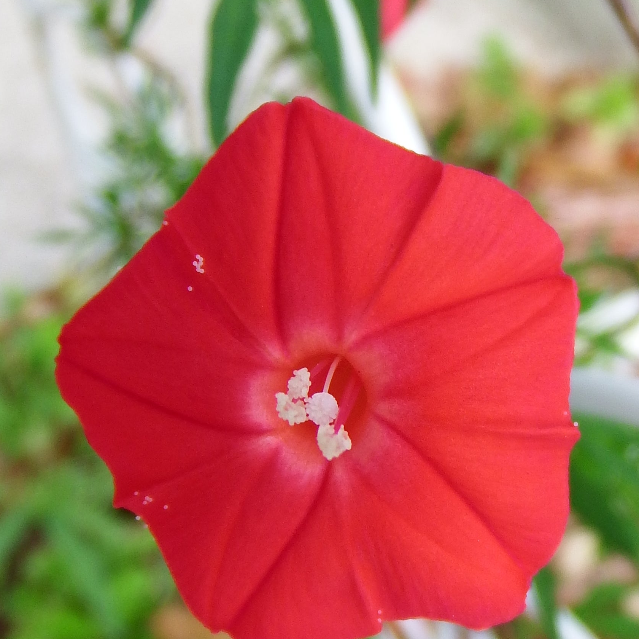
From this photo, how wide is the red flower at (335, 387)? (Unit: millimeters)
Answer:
41 millimeters
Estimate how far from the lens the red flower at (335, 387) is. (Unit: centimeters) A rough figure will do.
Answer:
It's 15 centimeters away.
